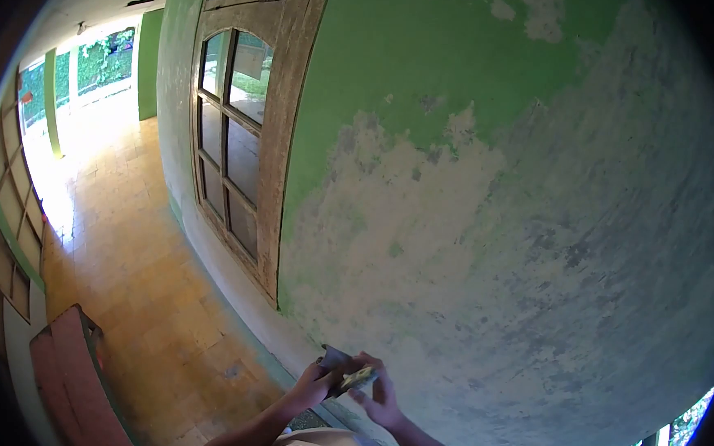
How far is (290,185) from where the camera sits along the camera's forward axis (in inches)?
22.51

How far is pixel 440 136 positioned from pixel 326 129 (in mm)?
215

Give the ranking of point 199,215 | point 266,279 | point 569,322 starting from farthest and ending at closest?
point 199,215 > point 266,279 > point 569,322

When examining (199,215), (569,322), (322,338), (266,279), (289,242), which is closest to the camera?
(569,322)

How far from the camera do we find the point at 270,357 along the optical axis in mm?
1522

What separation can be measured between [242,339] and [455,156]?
1.863 meters

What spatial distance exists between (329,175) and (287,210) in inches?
7.81

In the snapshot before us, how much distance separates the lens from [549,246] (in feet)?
0.859

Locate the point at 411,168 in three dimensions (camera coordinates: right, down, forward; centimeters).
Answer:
(8.0, -8.1, 35.8)

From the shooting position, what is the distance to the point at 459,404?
0.487 metres

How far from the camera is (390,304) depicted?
1.664ft

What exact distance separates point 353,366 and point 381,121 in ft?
1.375

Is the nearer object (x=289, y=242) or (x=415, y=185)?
(x=415, y=185)

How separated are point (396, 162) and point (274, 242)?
507mm

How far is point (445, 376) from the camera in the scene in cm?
48.4

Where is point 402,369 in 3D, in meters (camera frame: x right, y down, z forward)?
(0.122, 0.395, 0.589)

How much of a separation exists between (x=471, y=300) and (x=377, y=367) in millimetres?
197

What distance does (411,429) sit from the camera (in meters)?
0.340

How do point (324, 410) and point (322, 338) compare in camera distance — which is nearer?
point (322, 338)

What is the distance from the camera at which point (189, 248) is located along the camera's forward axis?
6.622 ft

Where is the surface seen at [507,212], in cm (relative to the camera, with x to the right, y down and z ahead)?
(19.9, -1.6, 29.0)

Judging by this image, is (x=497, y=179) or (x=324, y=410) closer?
(x=497, y=179)

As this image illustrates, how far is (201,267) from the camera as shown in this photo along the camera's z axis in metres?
1.912
